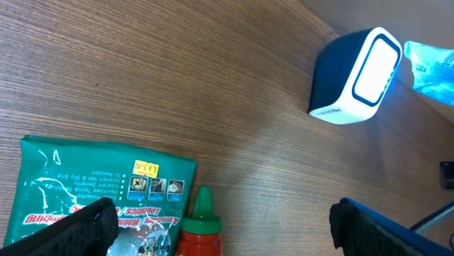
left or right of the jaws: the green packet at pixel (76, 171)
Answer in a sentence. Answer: To line up with the green packet at pixel (76, 171), the gripper must shift left.
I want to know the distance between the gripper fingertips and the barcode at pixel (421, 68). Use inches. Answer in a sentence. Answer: The barcode at pixel (421, 68) lies roughly 13.0 inches from the fingertips.
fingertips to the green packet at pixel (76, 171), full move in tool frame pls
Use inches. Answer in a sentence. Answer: In the end effector's own frame, reaching the green packet at pixel (76, 171) takes a move of 4.6 inches to the left, 1.4 inches down and 2.9 inches forward.
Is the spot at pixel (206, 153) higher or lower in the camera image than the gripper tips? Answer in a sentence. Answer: The spot at pixel (206, 153) is higher in the camera image.
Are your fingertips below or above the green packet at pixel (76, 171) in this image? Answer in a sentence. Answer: In the image, the fingertips are below the green packet at pixel (76, 171).
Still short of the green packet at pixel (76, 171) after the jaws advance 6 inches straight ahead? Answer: nope
